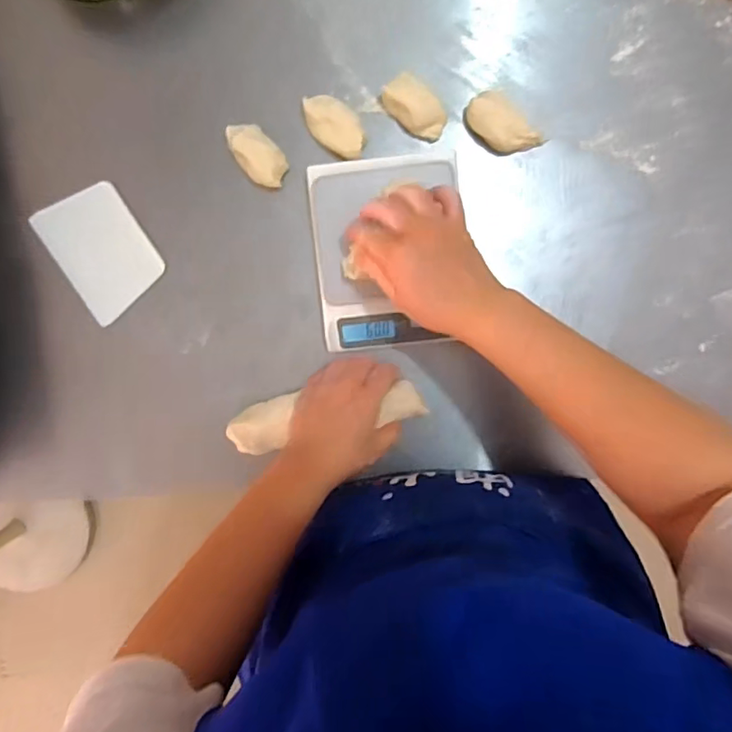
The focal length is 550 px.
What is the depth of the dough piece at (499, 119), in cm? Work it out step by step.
Edge pixels: (473, 97), (526, 150)
Actual size ≈ 7.5 cm
Size in the image = √((526 - 473)² + (150 - 97)²) = 75 px
Depth = focal length × actual size / size in the image = 550 × 7.5 / 75 = 55.0 cm
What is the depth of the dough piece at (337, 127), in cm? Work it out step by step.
Edge pixels: (302, 98), (363, 148)
Actual size ≈ 7.8 cm
Size in the image = √((363 - 302)² + (148 - 98)²) = 79 px
Depth = focal length × actual size / size in the image = 550 × 7.8 / 79 = 54.3 cm
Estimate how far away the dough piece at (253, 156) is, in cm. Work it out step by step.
Edge pixels: (228, 125), (281, 187)
Actual size ≈ 8.1 cm
Size in the image = √((281 - 228)² + (187 - 125)²) = 82 px
Depth = focal length × actual size / size in the image = 550 × 8.1 / 82 = 54.3 cm
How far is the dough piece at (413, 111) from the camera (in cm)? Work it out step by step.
Edge pixels: (387, 83), (441, 135)
Actual size ≈ 7.4 cm
Size in the image = √((441 - 387)² + (135 - 83)²) = 75 px
Depth = focal length × actual size / size in the image = 550 × 7.4 / 75 = 54.3 cm
